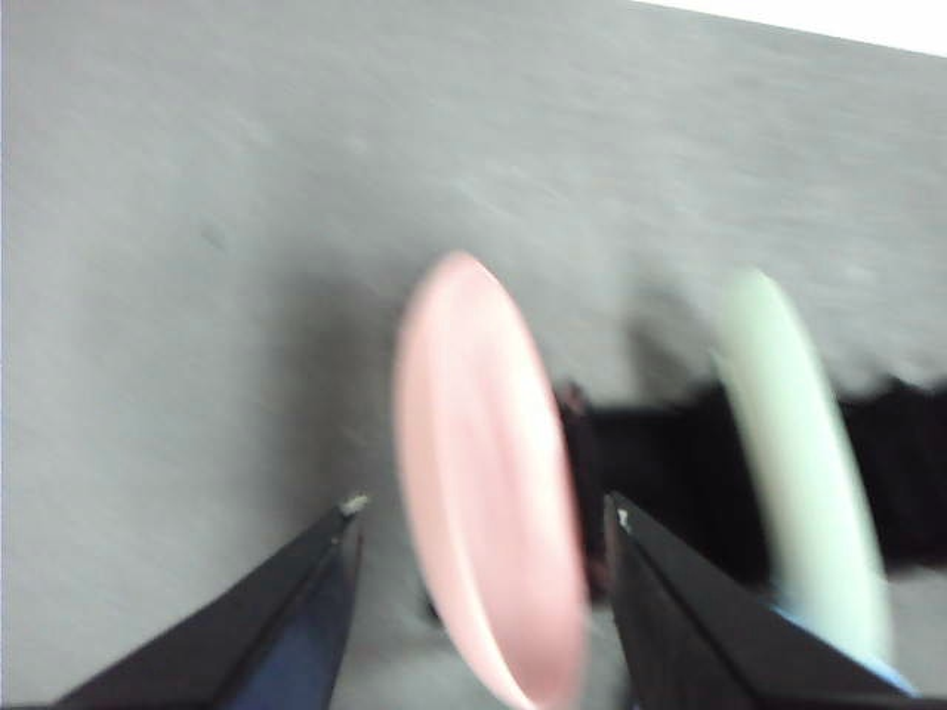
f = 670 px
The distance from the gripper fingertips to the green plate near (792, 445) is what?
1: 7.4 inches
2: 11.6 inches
1
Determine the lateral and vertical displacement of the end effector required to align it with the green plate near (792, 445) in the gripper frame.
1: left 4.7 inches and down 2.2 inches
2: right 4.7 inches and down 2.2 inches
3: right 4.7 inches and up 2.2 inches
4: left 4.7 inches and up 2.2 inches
2
